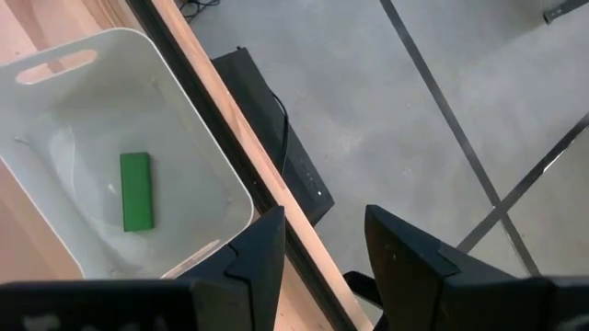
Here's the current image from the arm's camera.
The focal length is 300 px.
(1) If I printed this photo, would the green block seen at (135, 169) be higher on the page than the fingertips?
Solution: Yes.
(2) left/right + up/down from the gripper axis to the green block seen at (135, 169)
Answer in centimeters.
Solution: 17.1 centimeters left, then 4.9 centimeters down.
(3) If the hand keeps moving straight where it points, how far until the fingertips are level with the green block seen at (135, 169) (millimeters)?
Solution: 173 millimeters.
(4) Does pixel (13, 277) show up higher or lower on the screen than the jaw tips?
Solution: Lower.
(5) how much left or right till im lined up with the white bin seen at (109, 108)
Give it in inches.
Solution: 8.0 inches left.
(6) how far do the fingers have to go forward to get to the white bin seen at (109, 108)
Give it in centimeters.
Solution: 20.2 centimeters.
